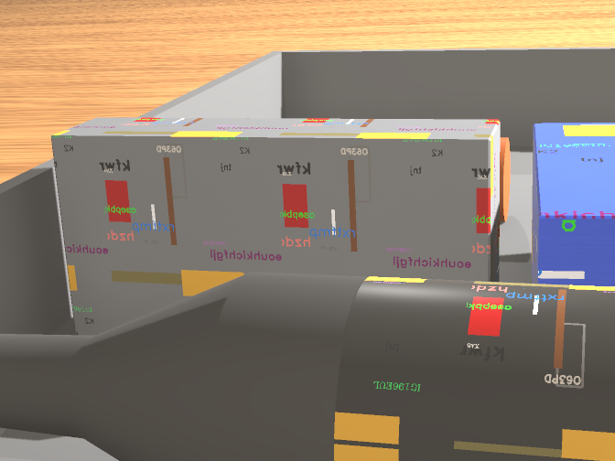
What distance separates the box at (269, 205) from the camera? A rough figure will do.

40 cm.

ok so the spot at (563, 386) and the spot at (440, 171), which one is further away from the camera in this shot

The spot at (440, 171).

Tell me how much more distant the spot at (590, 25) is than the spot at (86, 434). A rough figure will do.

114 cm.

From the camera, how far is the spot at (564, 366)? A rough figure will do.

25 cm.

